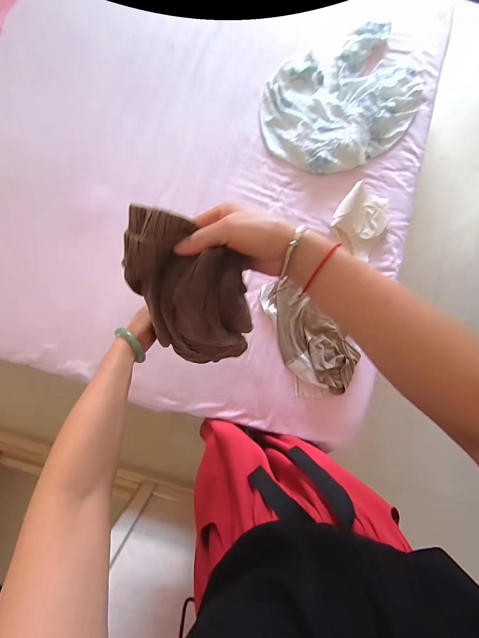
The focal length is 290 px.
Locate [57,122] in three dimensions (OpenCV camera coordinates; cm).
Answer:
(-55.6, -60.1, 88.8)

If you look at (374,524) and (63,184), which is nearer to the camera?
(374,524)

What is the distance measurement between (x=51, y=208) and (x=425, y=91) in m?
1.271

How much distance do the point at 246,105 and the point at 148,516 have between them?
139.6cm

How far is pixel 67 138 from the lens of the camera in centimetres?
88.6

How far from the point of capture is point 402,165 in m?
0.940

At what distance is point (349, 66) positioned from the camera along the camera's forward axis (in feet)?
3.092

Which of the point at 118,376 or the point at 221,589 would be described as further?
the point at 118,376

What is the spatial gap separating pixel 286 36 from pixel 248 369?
3.619 feet

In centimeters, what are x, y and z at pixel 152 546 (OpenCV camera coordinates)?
(-24.4, 63.7, 81.5)

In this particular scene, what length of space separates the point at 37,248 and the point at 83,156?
320 millimetres

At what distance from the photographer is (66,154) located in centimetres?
88.1

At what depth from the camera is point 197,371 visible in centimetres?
85.2

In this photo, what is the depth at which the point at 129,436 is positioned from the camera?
1231mm

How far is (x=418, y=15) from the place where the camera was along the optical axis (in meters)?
1.007

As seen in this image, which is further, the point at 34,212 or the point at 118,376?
the point at 34,212

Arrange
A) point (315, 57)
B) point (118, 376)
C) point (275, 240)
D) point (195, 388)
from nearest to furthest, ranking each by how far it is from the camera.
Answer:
point (275, 240)
point (118, 376)
point (195, 388)
point (315, 57)

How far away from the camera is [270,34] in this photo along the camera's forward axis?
96.3cm

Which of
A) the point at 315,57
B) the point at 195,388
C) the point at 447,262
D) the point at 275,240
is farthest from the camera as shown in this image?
the point at 447,262

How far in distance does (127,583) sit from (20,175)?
3.692ft

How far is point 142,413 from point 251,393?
642 millimetres

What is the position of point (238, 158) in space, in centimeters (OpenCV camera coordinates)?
(-0.2, -51.1, 92.4)

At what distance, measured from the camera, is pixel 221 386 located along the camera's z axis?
85.3 cm
